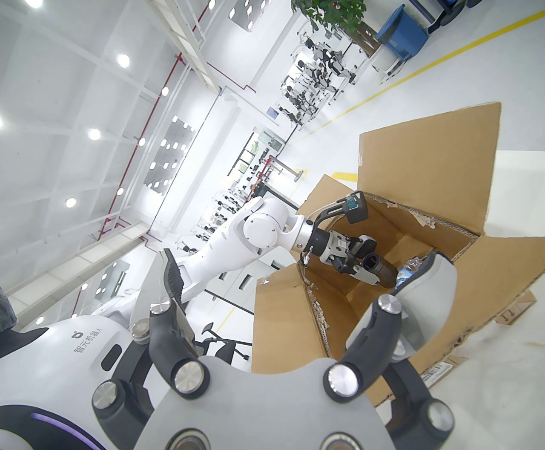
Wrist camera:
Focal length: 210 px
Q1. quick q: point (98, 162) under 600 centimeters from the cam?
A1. Yes.

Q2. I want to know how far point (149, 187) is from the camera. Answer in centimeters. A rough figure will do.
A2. 574

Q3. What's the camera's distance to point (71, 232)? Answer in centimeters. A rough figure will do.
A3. 420

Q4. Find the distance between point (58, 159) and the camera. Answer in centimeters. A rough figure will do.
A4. 325

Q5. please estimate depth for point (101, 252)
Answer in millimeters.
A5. 4669

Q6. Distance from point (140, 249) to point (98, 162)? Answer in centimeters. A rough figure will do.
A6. 245

